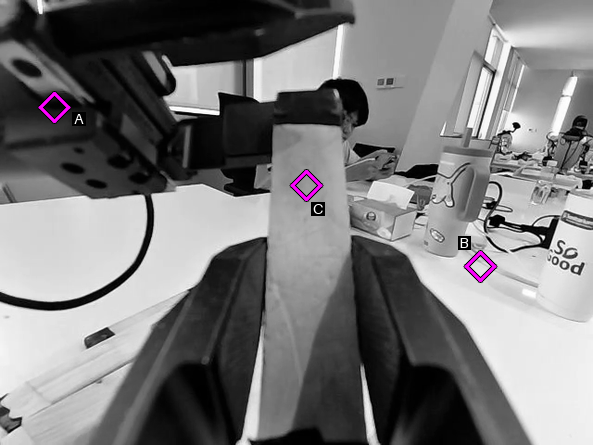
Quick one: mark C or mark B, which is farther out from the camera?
mark B
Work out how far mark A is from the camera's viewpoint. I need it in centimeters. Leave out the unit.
8.5
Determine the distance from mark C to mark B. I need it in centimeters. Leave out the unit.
54.5
